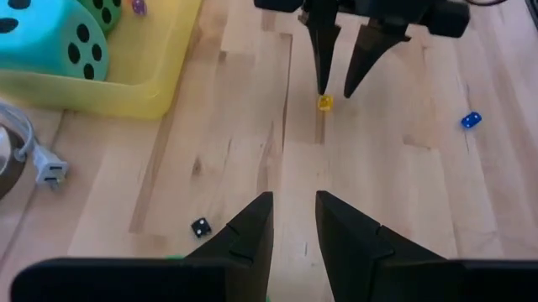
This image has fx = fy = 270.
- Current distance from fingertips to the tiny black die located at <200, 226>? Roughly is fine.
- About 0.15 m from the tiny black die located at <200, 226>.
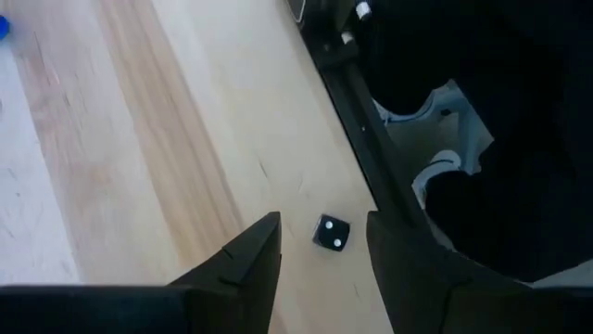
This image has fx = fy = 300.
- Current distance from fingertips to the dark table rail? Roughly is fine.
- About 0.06 m from the dark table rail.
